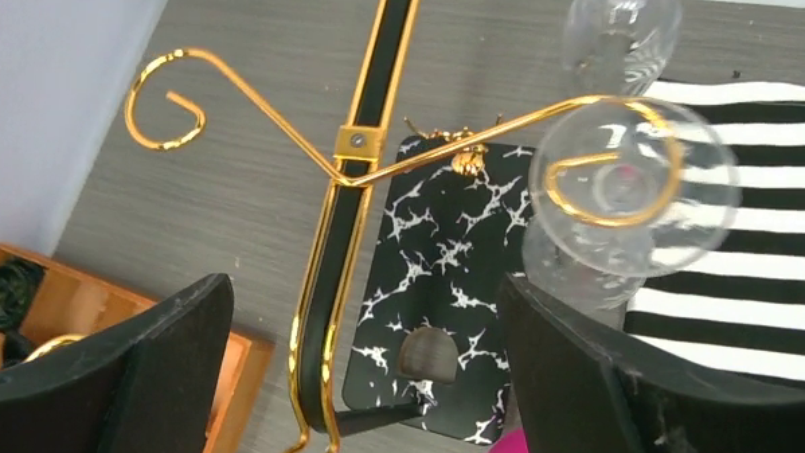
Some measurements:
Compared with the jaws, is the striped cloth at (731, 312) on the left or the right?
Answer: right
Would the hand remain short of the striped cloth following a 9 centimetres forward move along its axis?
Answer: yep
